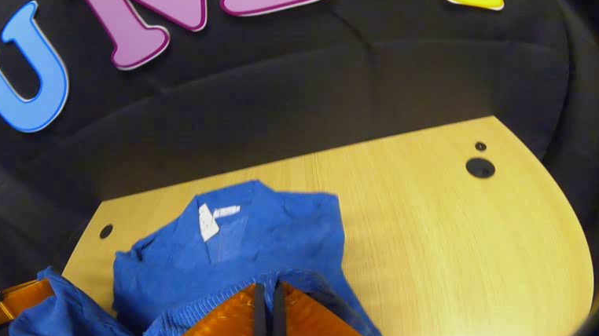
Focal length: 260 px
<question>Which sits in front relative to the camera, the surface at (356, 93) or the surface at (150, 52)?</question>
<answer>the surface at (150, 52)</answer>
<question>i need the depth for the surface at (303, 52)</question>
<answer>13.1 inches</answer>
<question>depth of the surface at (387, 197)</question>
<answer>14.6 inches</answer>
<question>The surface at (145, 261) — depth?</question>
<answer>14.2 inches</answer>
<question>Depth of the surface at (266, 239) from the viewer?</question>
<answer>13.8 inches</answer>
